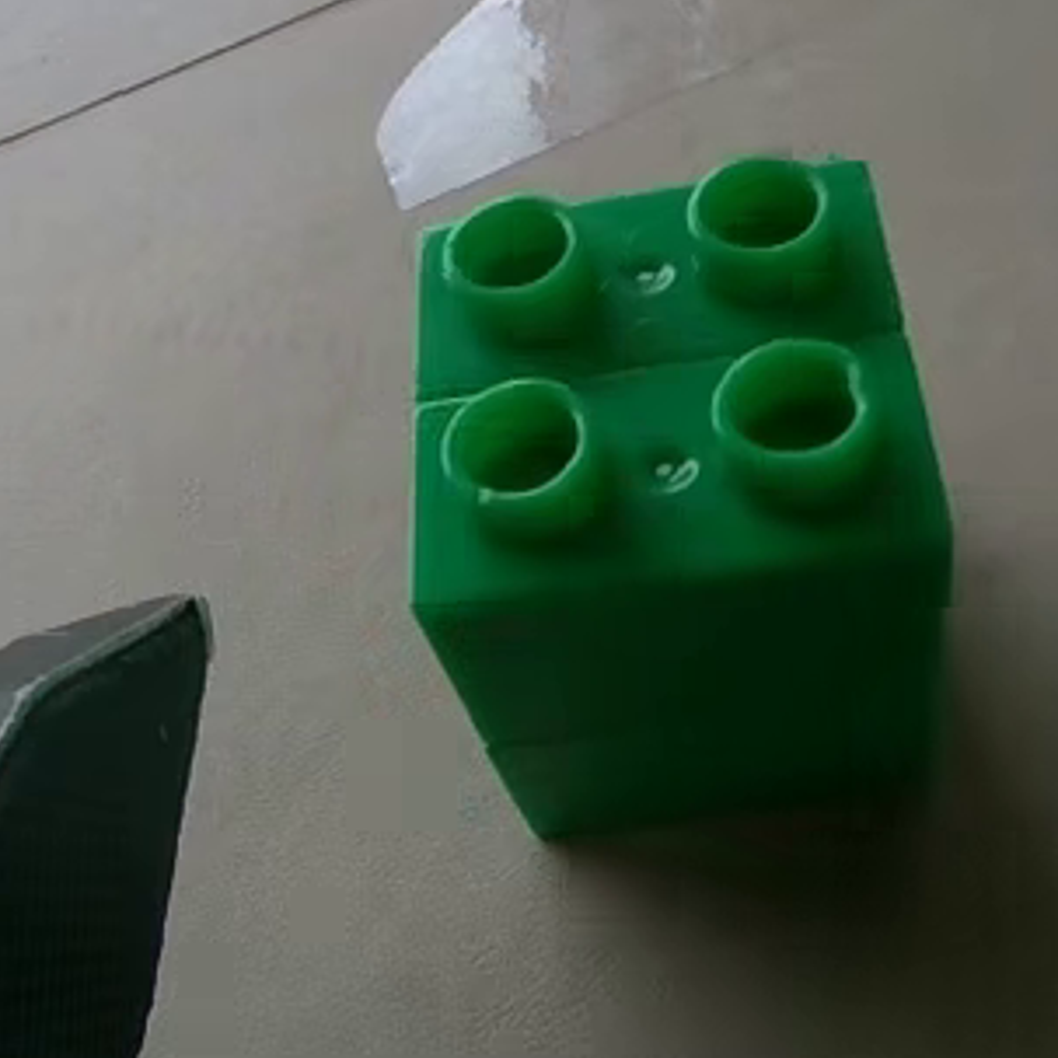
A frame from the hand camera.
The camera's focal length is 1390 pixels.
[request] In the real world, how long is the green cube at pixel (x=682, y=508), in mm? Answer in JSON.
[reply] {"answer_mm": 49}
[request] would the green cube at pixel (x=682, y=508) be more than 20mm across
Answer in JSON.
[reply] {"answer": true}
